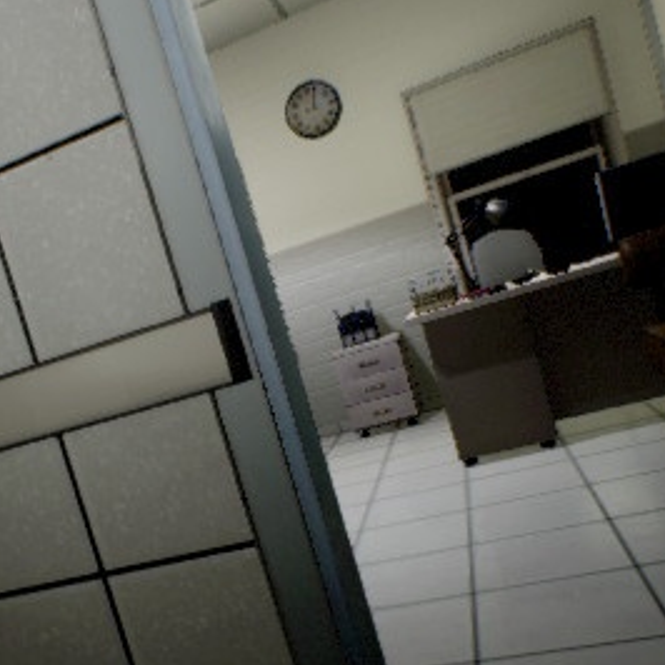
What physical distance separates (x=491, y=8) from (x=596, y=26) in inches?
28.7

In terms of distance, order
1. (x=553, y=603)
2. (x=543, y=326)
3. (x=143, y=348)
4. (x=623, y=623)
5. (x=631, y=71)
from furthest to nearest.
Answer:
(x=631, y=71), (x=543, y=326), (x=553, y=603), (x=623, y=623), (x=143, y=348)

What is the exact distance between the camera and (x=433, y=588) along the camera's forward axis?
2884mm

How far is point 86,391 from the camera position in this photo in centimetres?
178

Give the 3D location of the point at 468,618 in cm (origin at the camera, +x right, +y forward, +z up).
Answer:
(41, 257, -92)

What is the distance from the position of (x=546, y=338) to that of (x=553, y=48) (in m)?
2.85

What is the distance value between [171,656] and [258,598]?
0.28m

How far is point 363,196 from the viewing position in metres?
6.70

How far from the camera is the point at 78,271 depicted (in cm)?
182

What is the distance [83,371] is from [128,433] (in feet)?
0.60

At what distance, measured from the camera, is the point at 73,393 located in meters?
1.79

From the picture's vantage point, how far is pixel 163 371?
1.75 meters

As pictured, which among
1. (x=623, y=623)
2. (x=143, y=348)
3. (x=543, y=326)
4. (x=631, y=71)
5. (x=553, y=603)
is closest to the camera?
(x=143, y=348)

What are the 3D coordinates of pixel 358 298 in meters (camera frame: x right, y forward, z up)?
(0.15, 6.76, 0.24)

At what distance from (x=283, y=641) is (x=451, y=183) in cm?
539

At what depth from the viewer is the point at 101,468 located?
1.85 metres

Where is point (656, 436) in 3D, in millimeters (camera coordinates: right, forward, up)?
(1506, 4198, -536)

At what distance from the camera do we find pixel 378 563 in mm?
3293

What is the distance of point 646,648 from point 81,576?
57.2 inches

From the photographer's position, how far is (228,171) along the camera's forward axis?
71.8 inches

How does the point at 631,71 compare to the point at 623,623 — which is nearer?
the point at 623,623

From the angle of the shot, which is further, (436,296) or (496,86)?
(496,86)

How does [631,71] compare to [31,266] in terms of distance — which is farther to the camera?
[631,71]
